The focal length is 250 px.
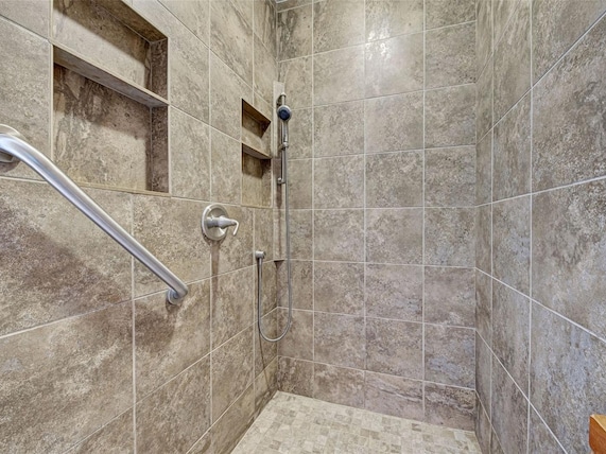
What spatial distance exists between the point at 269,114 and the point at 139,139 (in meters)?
0.79

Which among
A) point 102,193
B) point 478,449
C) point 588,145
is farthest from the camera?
point 478,449

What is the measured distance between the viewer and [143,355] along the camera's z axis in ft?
2.49

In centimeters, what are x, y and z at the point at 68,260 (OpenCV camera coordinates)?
(-52, 7, 60)

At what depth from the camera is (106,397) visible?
0.67 metres

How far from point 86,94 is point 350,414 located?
1708mm

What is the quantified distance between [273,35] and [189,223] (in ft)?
4.15

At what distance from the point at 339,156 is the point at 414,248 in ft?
2.09

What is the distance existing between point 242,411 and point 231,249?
0.77m

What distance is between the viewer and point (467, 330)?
121 centimetres

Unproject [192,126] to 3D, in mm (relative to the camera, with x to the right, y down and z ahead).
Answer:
(-386, -355, 916)

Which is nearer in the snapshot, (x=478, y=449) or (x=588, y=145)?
(x=588, y=145)

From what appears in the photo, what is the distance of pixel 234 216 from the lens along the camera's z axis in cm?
115

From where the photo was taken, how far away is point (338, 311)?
142cm

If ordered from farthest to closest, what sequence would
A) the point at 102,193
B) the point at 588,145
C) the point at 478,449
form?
the point at 478,449 → the point at 102,193 → the point at 588,145

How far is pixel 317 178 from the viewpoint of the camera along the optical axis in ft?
4.73

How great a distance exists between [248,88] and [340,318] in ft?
4.23

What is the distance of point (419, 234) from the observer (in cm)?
127

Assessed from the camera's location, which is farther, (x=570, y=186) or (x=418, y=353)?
(x=418, y=353)

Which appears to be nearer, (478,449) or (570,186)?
(570,186)

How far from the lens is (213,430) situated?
1024 mm

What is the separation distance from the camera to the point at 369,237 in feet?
4.45

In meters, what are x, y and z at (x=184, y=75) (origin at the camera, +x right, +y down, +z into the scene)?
(-0.40, -0.51, 0.88)
